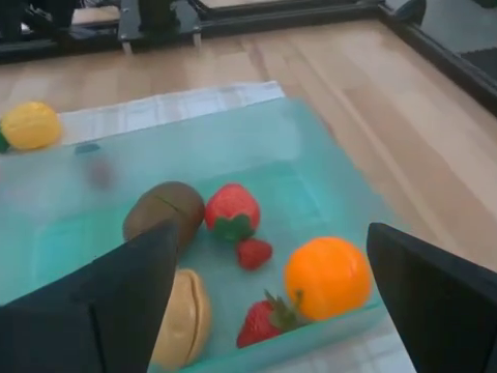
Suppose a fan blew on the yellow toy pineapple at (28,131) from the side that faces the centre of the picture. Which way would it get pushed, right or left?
left
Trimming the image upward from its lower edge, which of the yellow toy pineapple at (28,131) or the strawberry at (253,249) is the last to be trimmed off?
the yellow toy pineapple
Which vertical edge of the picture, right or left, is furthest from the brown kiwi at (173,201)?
right
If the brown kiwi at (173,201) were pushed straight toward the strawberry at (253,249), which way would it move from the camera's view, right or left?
right
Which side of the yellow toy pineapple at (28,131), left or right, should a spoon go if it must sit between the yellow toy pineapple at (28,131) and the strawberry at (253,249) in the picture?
right
